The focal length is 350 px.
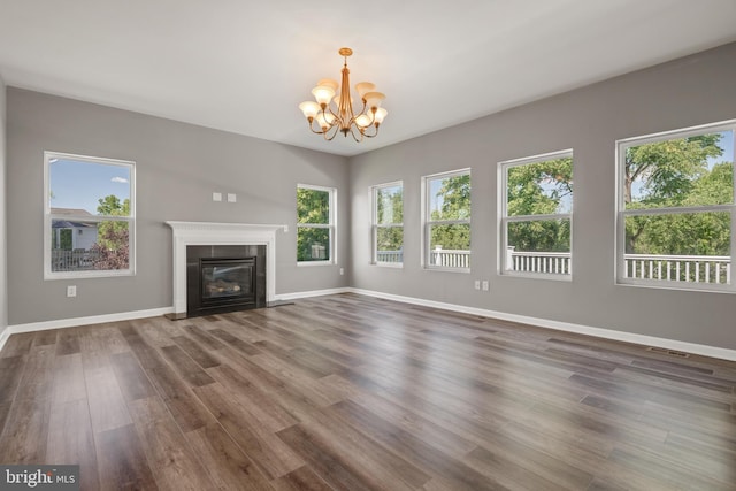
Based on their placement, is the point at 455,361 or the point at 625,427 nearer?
the point at 625,427

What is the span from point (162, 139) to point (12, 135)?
1503mm

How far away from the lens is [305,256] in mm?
6555

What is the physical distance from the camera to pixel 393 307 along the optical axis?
17.9ft

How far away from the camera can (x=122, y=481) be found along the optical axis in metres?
1.52

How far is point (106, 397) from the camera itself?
2.36 m

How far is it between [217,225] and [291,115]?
195 cm

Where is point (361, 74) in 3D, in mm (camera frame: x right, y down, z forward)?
(-65, -1758, 3629)

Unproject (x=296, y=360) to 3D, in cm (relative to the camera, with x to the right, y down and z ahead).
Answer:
(-62, 100, 307)

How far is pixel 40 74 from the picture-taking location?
3.65 meters

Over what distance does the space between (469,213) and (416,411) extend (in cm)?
351

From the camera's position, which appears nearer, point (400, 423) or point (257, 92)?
point (400, 423)

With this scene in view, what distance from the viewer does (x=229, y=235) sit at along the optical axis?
5.43 metres

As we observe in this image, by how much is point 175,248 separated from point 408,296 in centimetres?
362

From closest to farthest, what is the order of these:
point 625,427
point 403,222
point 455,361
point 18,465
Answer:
1. point 18,465
2. point 625,427
3. point 455,361
4. point 403,222

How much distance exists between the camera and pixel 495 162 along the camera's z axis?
4.75m

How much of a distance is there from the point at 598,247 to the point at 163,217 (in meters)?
5.49

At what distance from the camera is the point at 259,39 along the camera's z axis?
3023 millimetres

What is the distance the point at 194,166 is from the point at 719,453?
19.5 ft

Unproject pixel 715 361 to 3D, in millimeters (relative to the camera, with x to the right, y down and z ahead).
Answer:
(2999, 1001, 3049)

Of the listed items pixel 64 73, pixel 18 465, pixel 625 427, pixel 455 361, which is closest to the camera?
pixel 18 465

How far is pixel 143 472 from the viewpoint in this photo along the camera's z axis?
5.22 ft

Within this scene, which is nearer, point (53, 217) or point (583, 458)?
point (583, 458)
